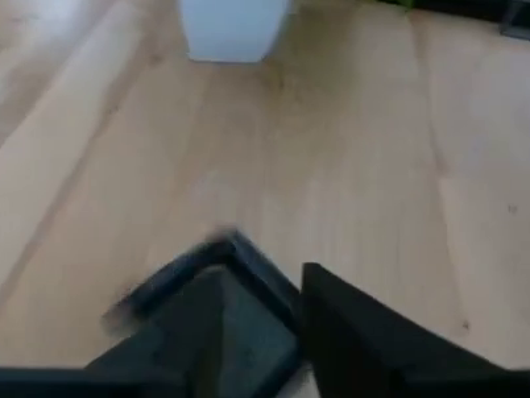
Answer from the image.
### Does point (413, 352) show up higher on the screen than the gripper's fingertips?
no

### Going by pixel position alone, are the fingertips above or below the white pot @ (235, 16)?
below

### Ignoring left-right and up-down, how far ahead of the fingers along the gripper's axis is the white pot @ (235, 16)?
184 mm

